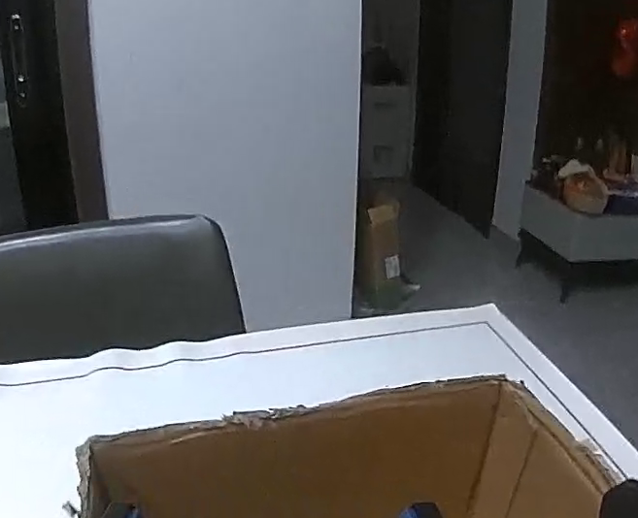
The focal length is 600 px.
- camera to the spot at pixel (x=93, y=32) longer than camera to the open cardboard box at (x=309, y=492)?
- yes
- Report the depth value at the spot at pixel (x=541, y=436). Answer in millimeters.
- 294 millimeters
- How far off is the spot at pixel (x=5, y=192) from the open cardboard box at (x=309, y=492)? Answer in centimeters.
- 129.3 centimeters
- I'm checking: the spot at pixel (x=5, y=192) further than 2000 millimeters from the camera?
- no
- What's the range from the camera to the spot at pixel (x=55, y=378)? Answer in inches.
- 21.8 inches
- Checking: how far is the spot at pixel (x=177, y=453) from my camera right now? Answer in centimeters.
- 27.2 centimeters
